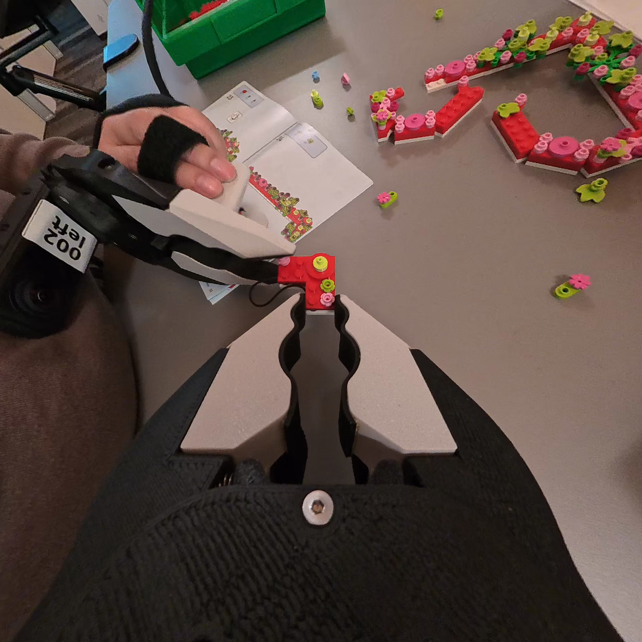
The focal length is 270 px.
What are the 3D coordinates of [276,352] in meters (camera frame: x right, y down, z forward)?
(-0.015, 0.011, 0.094)

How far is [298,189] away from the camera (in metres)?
0.246

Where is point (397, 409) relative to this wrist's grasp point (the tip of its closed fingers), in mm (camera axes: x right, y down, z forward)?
(21, 38, -80)

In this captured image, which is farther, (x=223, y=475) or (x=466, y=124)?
(x=466, y=124)

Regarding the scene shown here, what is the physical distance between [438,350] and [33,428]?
233 mm

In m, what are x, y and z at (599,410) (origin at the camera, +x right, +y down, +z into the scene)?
(0.145, 0.046, 0.140)

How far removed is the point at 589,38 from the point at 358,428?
0.344 metres

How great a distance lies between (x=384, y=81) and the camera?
269 mm

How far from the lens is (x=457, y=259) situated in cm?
18.7

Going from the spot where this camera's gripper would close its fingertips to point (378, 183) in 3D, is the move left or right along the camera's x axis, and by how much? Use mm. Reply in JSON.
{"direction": "right", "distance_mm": 49}

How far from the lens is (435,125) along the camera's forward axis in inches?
8.75

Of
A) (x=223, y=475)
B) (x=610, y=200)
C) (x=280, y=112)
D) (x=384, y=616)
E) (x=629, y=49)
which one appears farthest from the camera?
(x=280, y=112)

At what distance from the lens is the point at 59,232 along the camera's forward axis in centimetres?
17.5

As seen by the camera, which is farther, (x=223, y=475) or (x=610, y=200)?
(x=610, y=200)

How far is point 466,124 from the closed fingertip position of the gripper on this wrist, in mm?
207

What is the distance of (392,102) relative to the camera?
0.229 meters

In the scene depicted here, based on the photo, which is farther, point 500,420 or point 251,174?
point 251,174

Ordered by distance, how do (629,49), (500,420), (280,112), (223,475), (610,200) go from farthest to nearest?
(280,112), (629,49), (610,200), (500,420), (223,475)

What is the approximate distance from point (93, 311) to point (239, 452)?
0.214 m

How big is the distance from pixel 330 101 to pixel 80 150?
0.232m

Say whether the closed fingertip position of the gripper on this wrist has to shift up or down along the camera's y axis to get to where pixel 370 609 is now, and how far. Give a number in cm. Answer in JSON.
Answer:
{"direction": "down", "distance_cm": 5.5}

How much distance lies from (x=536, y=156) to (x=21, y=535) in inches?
14.67

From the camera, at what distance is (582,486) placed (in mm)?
132

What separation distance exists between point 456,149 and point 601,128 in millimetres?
95

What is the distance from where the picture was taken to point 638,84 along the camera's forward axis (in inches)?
7.39

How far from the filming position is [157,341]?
0.227 metres

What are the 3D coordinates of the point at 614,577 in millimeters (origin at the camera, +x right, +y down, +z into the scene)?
(130, 113, 119)
